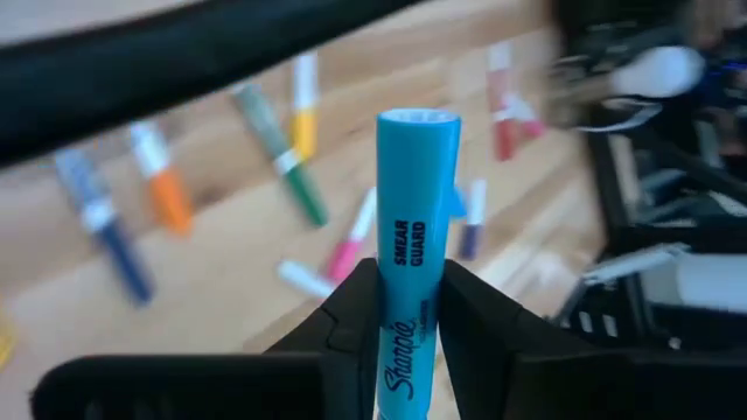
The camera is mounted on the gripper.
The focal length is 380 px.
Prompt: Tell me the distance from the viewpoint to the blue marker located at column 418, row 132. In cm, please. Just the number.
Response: 7.6

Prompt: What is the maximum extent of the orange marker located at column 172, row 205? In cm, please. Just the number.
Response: 6.5

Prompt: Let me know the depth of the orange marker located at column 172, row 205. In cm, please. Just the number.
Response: 21.2

